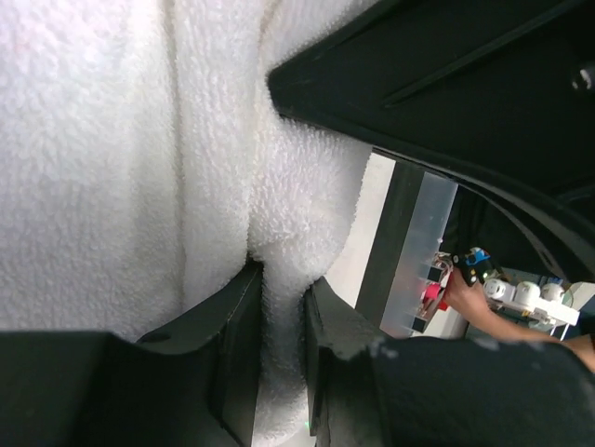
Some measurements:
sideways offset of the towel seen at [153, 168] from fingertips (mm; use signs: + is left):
36
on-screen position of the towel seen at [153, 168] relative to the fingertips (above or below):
above
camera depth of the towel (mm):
105
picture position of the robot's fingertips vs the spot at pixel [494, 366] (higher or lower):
higher
